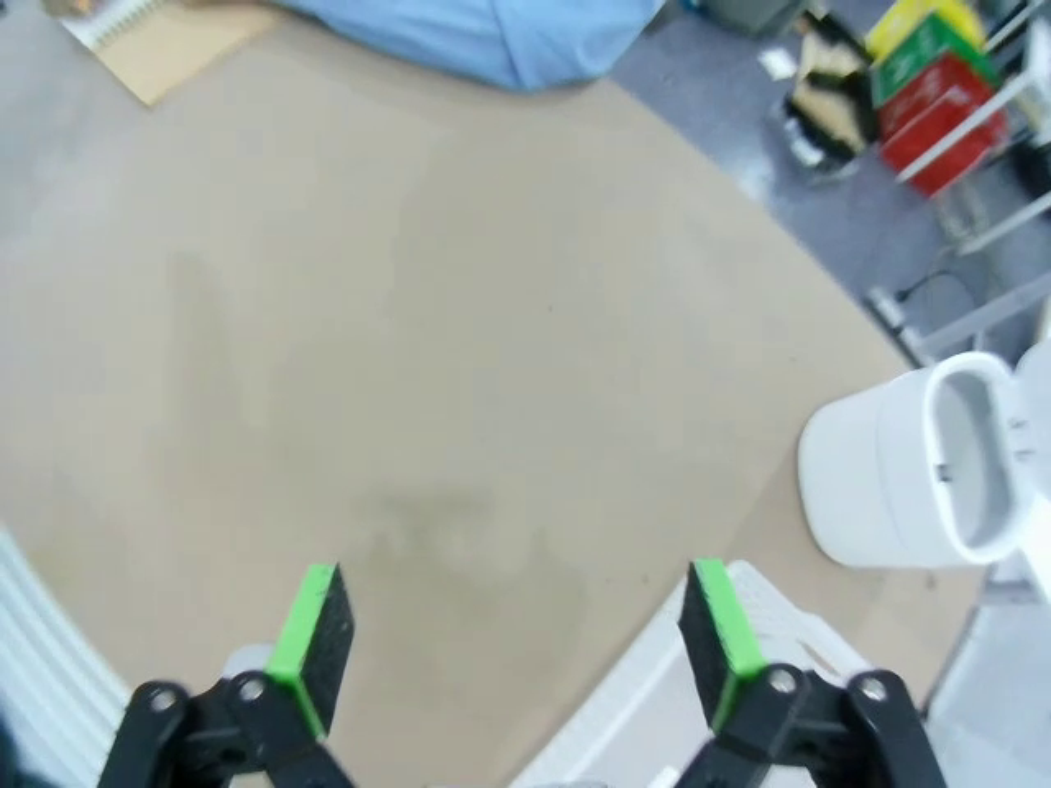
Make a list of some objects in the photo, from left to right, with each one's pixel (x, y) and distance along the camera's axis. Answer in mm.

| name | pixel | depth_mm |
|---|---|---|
| spiral notebook | [153, 46] | 393 |
| blue cloth | [516, 45] | 396 |
| white plastic tray | [644, 721] | 367 |
| white plastic container | [931, 467] | 280 |
| green box | [933, 36] | 1462 |
| red box | [948, 91] | 1347 |

